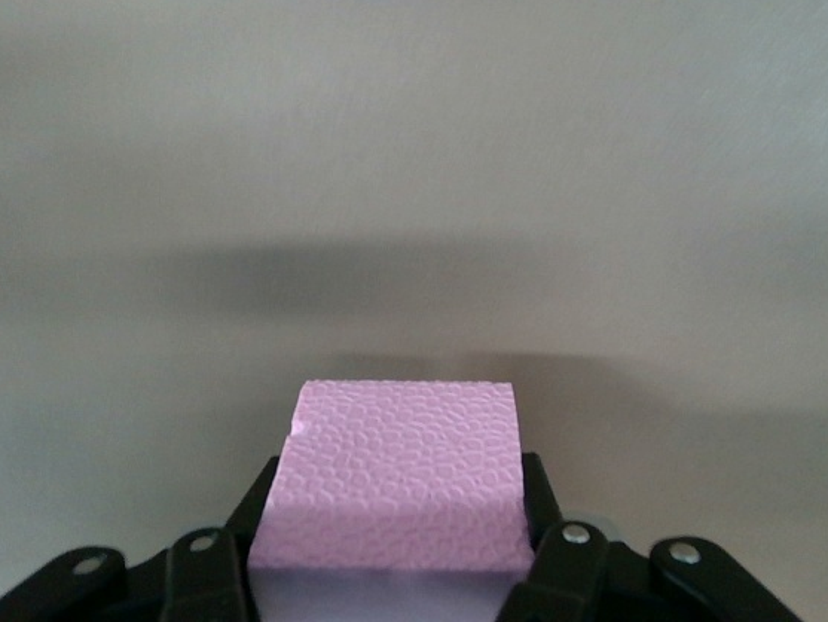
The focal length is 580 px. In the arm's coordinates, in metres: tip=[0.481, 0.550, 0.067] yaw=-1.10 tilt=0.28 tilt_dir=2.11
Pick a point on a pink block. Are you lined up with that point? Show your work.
Pink block: at (399, 476)
Spot straight below the gripper: (405, 476)
Gap right in the image ~ 0.011 m
Gap up in the image ~ 0.019 m
Image right, in the arm's axes = (cos(yaw), sin(yaw)) = (cos(-1.10), sin(-1.10)) = (0.454, -0.891)
Image up, in the arm's axes = (-sin(yaw), cos(yaw)) = (0.891, 0.454)
Move = gap right * image right + gap up * image up = 0.011 * (0.454, -0.891) + 0.019 * (0.891, 0.454) = (0.022, -0.001) m
New position = tip + move = (0.481, 0.550) + (0.022, -0.001) = (0.503, 0.549) m
Distance to move = sqrt(0.022**2 + (-0.001)**2) = 0.022 m
Lined up (within 0.02 m)? 0.022 >= 0.02, so no
